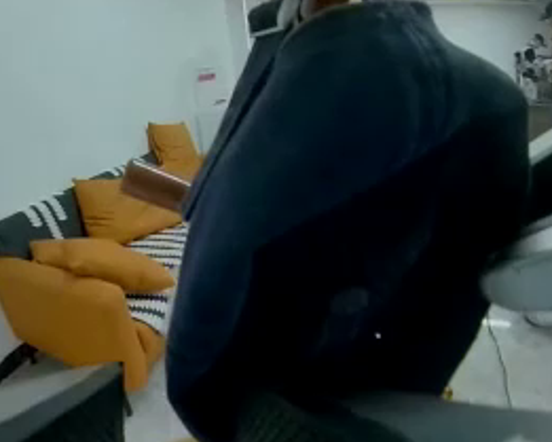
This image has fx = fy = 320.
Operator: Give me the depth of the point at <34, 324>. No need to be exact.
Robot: about 0.9 m
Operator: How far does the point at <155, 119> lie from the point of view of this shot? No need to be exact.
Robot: about 2.0 m
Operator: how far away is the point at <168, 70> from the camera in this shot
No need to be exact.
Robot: about 2.1 m
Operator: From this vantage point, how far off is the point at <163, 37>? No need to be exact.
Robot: about 2.1 m
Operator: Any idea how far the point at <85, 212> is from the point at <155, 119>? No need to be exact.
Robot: about 1.0 m
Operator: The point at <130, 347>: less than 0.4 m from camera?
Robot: no
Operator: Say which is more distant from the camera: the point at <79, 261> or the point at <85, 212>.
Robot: the point at <85, 212>
